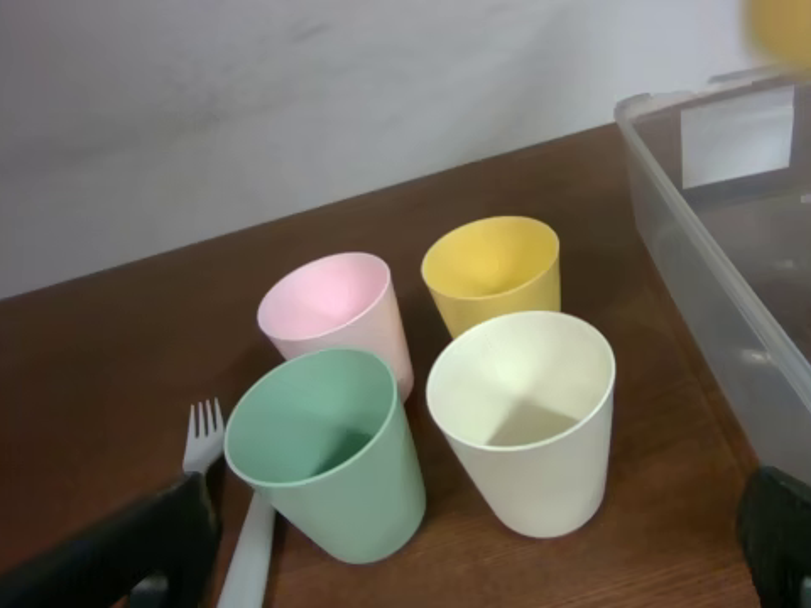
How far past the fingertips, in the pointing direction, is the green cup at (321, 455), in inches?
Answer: Something like 6.1in.
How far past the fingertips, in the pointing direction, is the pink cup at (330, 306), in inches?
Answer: Something like 9.2in.
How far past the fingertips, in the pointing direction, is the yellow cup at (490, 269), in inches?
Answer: Something like 9.6in.
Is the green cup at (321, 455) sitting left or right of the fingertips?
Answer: Pretty sure it's left.
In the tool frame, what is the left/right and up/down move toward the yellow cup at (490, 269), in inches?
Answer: Aligning the claw with the yellow cup at (490, 269) in the end effector's frame takes 0.1in right and 2.2in down.
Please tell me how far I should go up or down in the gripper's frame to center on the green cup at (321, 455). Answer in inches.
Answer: The TCP, moving up or down in the gripper's own frame to center on the green cup at (321, 455), needs to go 5.0in down.
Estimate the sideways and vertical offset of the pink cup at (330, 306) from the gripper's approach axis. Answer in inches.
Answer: In the end effector's frame, pointing the fingers straight at the pink cup at (330, 306) calls for a shift of 3.8in left and 3.1in down.
